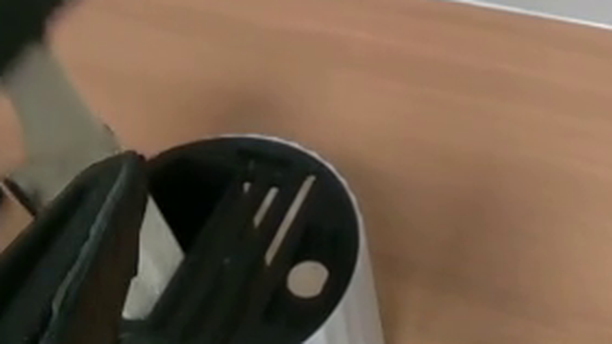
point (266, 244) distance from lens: 36.0 cm
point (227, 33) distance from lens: 81.8 cm
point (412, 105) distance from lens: 71.1 cm
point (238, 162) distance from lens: 39.6 cm
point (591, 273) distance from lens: 54.7 cm
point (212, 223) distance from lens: 37.8 cm
